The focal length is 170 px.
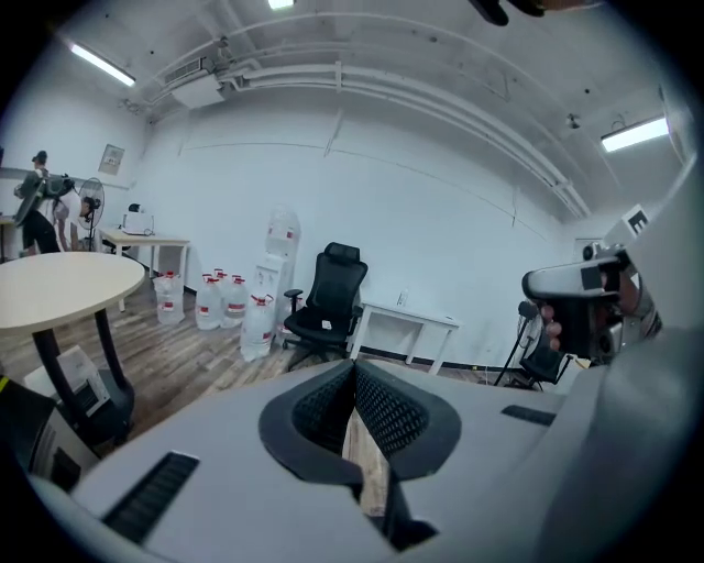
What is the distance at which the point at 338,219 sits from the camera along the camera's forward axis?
186.2 cm

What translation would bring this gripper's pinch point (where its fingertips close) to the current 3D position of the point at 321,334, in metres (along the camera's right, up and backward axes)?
(-0.242, -0.383, -1.155)

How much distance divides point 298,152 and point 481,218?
2537 millimetres

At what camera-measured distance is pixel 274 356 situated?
151.0 centimetres

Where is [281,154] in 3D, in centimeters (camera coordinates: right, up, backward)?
(-93.2, 166.7, -179.7)

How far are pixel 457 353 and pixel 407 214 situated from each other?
1969 mm

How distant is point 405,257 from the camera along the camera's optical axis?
187.6 centimetres

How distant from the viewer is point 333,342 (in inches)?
49.55

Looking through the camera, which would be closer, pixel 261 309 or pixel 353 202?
pixel 261 309

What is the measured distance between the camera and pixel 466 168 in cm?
173.2

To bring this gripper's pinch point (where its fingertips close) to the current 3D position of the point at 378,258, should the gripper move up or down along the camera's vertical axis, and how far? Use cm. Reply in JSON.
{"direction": "up", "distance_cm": 29.6}

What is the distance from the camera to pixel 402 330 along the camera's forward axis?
6.511 feet

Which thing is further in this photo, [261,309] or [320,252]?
[320,252]

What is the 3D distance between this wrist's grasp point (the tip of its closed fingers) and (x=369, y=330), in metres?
1.983

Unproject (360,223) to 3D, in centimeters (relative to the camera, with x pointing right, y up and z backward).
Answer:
(10.2, 65.0, -185.8)

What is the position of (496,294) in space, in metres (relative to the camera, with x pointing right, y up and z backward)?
(2.011, -0.199, -1.866)

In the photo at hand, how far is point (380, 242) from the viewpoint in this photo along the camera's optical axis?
6.138ft

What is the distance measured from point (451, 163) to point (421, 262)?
4.710 ft

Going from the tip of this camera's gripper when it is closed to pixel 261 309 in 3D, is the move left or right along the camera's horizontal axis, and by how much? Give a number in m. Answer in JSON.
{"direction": "left", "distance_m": 0.835}

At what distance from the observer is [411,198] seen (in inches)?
71.03

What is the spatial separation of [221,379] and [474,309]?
9.341 ft

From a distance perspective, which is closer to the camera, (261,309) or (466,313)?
(261,309)

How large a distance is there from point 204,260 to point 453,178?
3.671m

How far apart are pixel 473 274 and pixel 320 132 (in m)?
2.740

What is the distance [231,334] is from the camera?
1.612 meters
